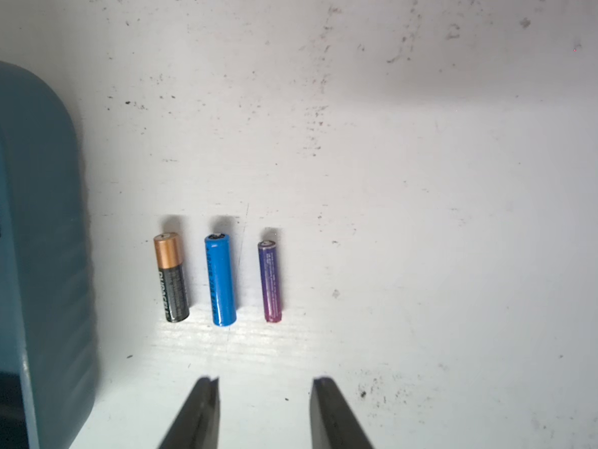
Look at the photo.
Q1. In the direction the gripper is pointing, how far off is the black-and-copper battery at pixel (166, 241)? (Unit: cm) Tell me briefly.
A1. It's 9.6 cm.

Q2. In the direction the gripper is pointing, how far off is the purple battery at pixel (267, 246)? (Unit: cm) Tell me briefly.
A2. It's 9.3 cm.

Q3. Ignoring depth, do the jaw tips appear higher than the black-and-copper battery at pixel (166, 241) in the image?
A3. No.

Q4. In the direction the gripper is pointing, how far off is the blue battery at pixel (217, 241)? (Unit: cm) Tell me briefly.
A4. It's 9.3 cm.

